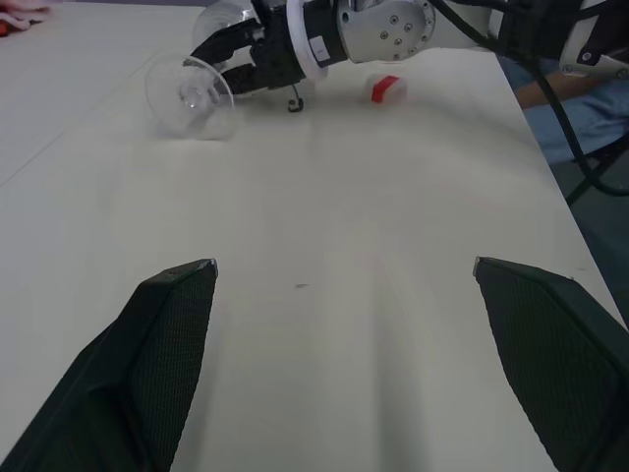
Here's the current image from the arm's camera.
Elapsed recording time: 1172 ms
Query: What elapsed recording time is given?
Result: The elapsed recording time is 1172 ms.
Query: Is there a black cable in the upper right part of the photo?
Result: Yes, there is.
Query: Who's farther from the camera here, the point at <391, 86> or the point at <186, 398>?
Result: point at <391, 86>
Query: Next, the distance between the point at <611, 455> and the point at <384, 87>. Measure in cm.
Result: 35.5
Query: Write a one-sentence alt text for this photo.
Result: A robot arm reaches across a pale tabletop beside clear glassware, seen between two dark gripper fingers.
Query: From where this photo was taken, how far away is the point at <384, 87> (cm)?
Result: 36.7
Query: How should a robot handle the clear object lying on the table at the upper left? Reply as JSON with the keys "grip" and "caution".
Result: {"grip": "gentle, with light even pressure", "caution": "it may be fragile and could roll, so move it slowly"}
